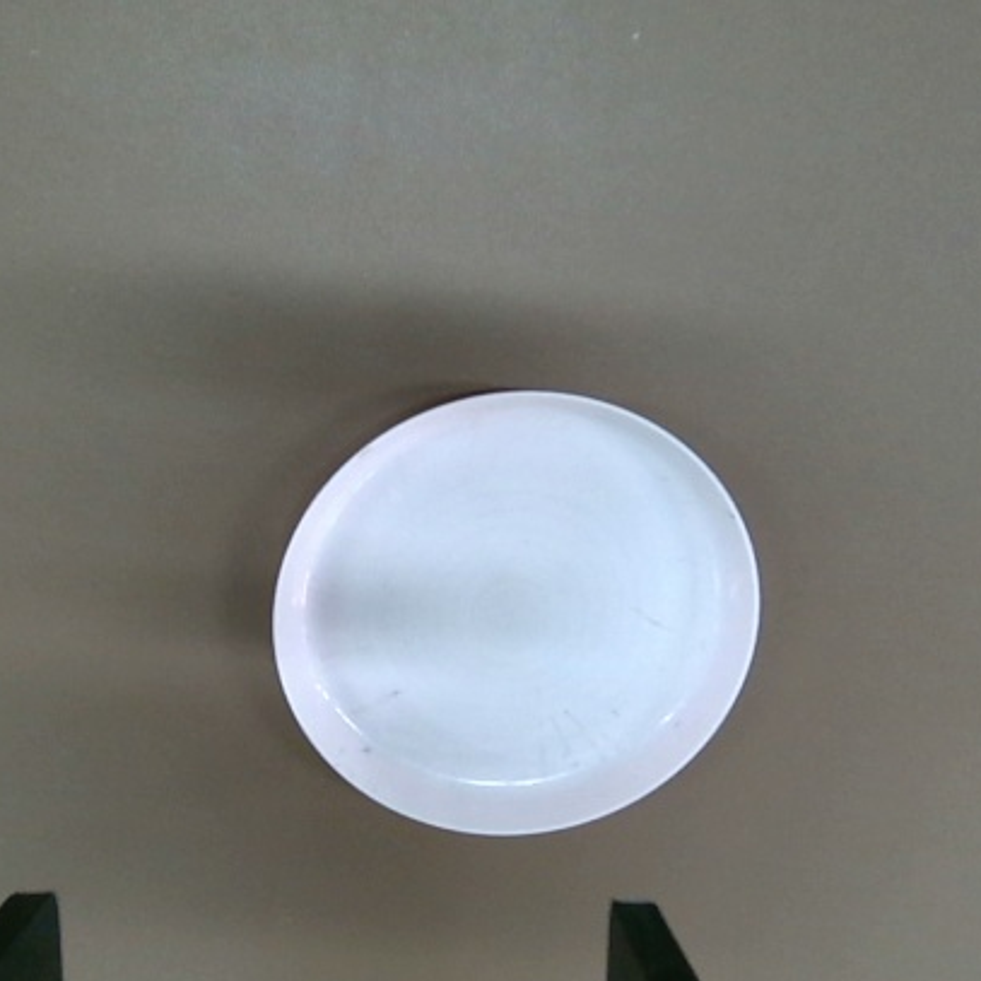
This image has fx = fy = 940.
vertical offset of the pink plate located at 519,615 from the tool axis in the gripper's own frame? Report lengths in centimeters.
Shift 2.2 cm up.
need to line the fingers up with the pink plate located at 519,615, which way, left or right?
My answer: right.
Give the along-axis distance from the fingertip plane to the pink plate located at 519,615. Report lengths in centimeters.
20.9 cm ahead.
